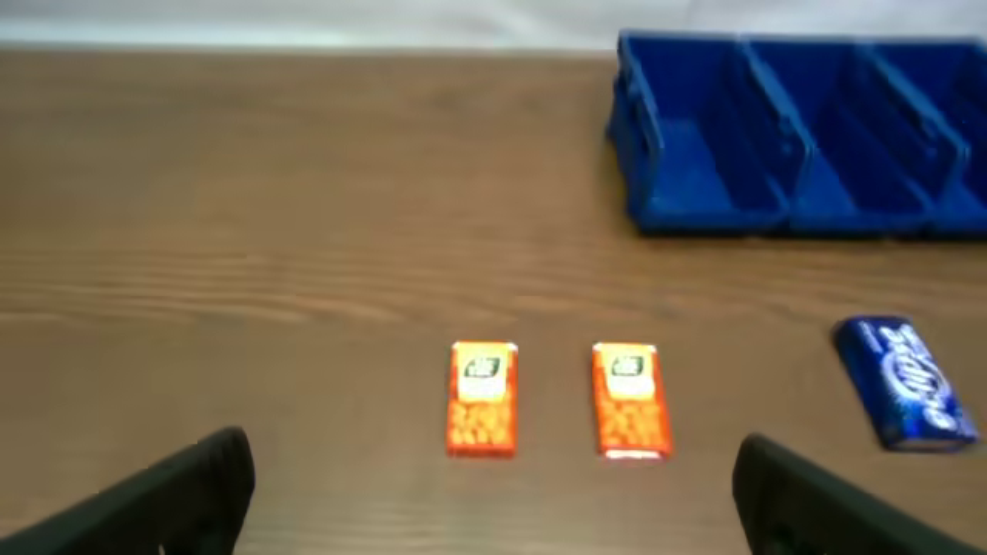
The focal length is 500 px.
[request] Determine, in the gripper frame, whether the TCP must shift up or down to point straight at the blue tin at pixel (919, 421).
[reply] down
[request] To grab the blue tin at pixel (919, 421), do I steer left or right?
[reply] right
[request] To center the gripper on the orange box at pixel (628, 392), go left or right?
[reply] right
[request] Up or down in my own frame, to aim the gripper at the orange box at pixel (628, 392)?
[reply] down
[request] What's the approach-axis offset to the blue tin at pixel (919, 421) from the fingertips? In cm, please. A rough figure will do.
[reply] approximately 14 centimeters
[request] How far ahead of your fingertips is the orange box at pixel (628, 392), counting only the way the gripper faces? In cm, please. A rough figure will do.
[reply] approximately 16 centimeters
